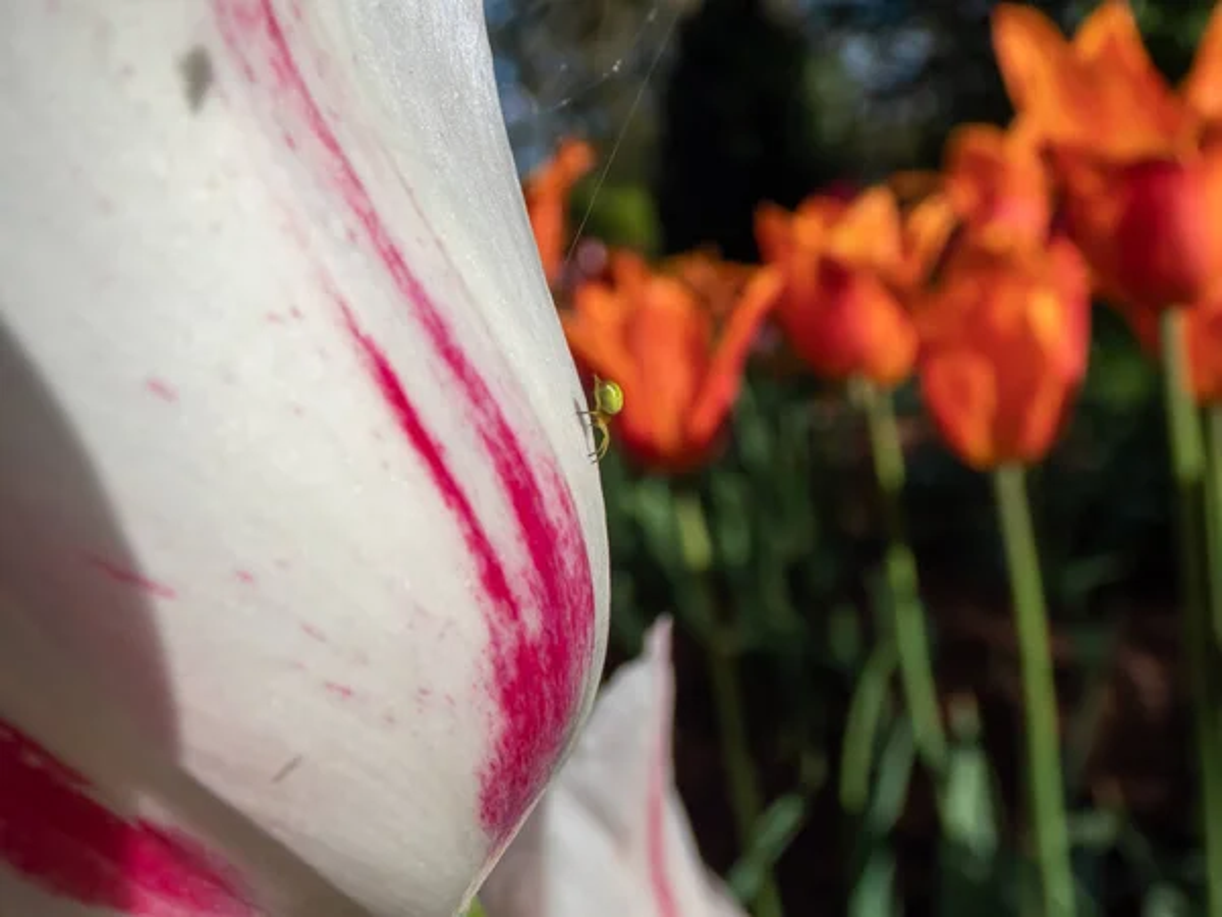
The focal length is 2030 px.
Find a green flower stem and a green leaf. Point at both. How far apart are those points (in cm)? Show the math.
Green flower stem: at (905, 579), depth: about 64.6 cm
Green leaf: at (768, 844), depth: about 59.6 cm
Gap in the image plane: about 8.9 cm
Depth gap = 64.6 - 59.6 = 5.0 cm
Total distance = sqrt(gap in the image plane^2 + depth gap^2) = sqrt(8.9^2 + 5.0^2) = 10.2 cm
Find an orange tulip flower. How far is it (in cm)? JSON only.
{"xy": [1005, 349], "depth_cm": 54.8}
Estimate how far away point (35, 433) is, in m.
0.275
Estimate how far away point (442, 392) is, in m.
0.294
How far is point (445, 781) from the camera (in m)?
0.293
